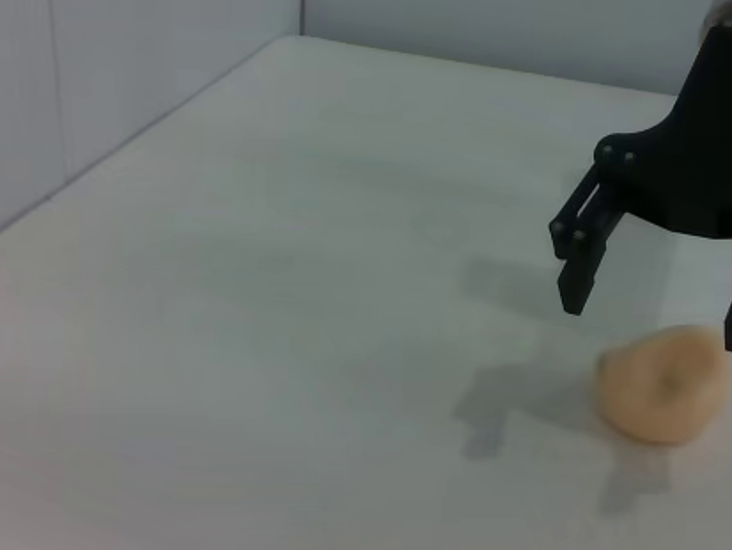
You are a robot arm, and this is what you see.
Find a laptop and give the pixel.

I can't see the laptop here.

camera to the grey wall at [48, 31] distance pls

640 millimeters

From where the camera stands, is the surface at [328, 369] or the surface at [243, 125] closer?

the surface at [328, 369]

Camera distance of the pastry?

504 millimeters

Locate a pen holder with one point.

I don't see the pen holder anywhere in the frame.

